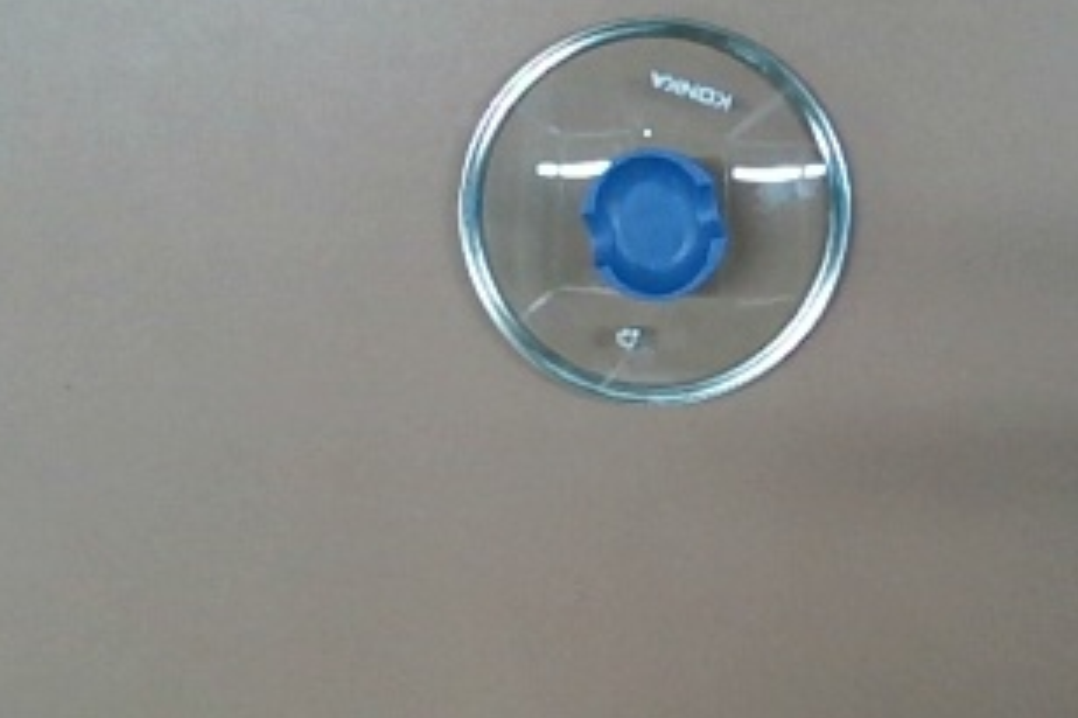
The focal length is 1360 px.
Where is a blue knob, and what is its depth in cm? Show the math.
Pixel: (652, 204)
Endpoints: (636, 151), (673, 297)
Span in pixels = √((673 - 636)² + (297 - 151)²) = 151 px
Real span ≈ 6.1 cm
Distance from the camera = focal length · real span / span in pixels = 1360 · 6.1 / 151 = 54.9 cm
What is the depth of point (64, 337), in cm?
62.6
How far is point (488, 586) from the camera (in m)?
0.643
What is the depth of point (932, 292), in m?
0.610
